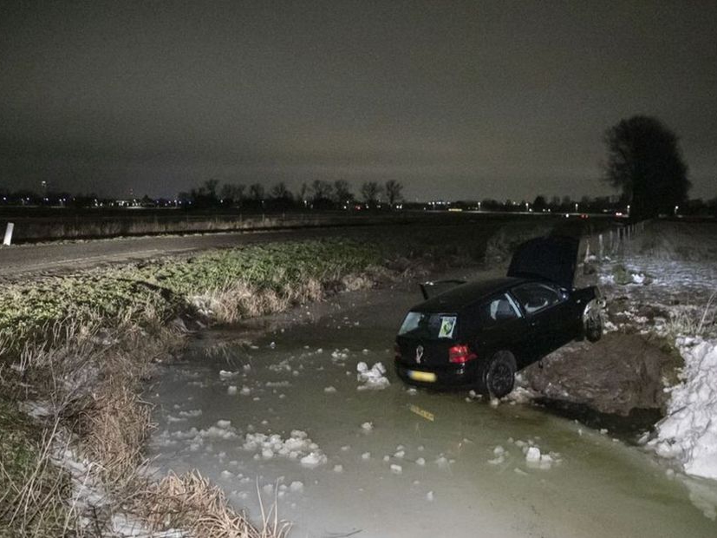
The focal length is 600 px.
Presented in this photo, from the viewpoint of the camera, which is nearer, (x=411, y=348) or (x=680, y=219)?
(x=411, y=348)

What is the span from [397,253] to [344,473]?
68.1 feet

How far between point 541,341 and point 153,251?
16.0m

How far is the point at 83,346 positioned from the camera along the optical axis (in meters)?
9.90

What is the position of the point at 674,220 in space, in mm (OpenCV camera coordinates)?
(34169, -5188, 63927)

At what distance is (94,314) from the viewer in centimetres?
1257

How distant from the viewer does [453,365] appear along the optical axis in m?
8.30

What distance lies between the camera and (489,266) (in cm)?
2517

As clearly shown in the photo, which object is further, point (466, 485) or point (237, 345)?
point (237, 345)

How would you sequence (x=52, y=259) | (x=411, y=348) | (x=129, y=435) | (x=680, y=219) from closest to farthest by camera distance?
(x=129, y=435) < (x=411, y=348) < (x=52, y=259) < (x=680, y=219)

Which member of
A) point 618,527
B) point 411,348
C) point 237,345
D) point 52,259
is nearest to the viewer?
point 618,527

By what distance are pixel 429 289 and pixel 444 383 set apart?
9.02 meters

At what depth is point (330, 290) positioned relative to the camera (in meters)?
19.3

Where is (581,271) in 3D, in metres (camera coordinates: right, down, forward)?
(7.76, 0.08, 20.69)

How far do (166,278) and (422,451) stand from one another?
1120 cm

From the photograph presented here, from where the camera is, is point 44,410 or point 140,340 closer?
point 44,410

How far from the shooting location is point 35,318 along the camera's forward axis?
1142 centimetres

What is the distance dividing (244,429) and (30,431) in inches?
98.9

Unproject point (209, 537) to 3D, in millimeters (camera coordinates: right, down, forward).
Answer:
(-1194, 2154, 4860)

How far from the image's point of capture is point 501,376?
8.83 metres

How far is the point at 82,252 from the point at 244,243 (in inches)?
275

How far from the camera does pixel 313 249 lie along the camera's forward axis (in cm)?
2368

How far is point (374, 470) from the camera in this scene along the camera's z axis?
269 inches
